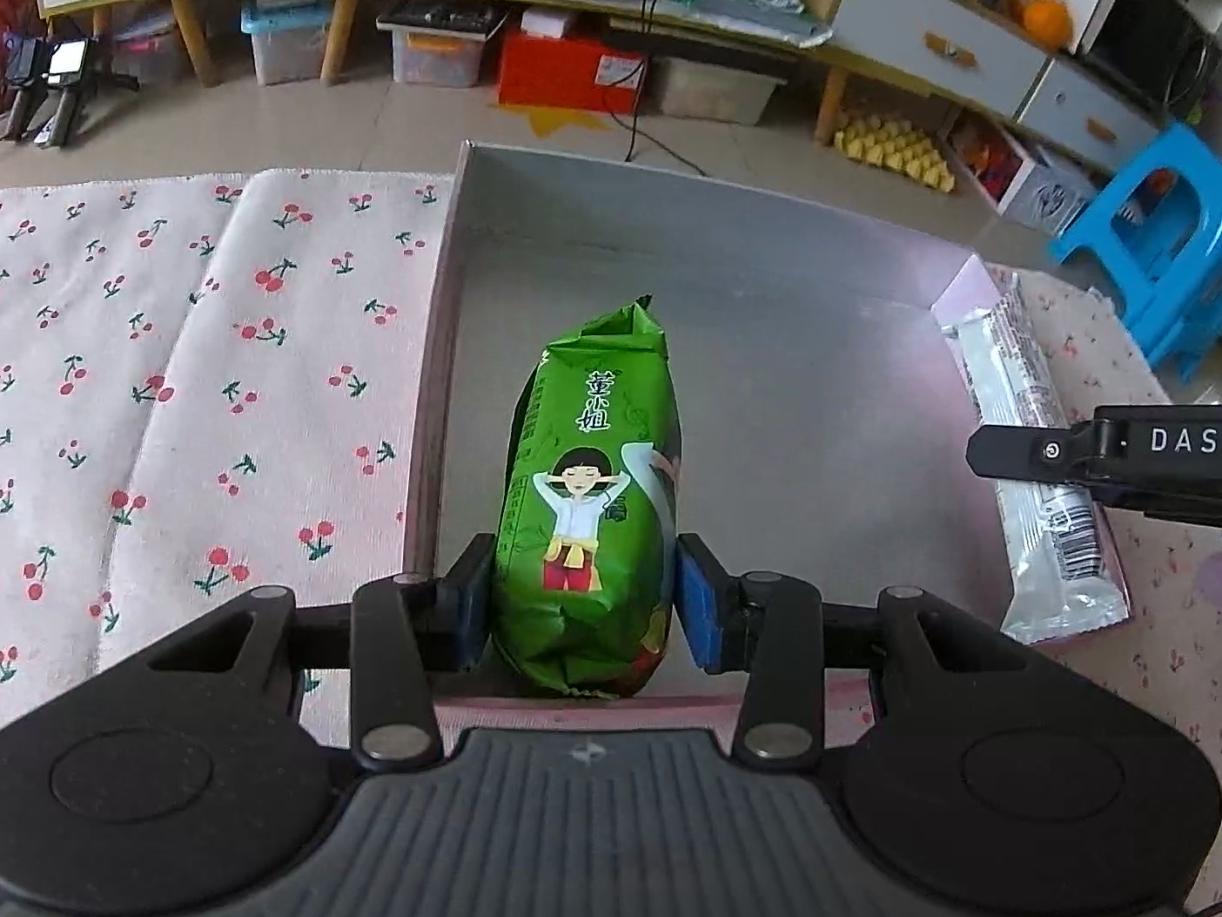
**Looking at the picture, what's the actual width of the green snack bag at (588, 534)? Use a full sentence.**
The estimated width of the green snack bag at (588, 534) is 3.7 centimeters.

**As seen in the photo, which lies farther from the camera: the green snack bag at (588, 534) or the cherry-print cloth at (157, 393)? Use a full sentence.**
Of the green snack bag at (588, 534) and the cherry-print cloth at (157, 393), the more distant from the viewpoint is the cherry-print cloth.

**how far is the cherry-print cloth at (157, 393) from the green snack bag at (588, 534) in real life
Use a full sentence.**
The distance from the green snack bag at (588, 534) to the cherry-print cloth at (157, 393) is 16.5 centimeters.

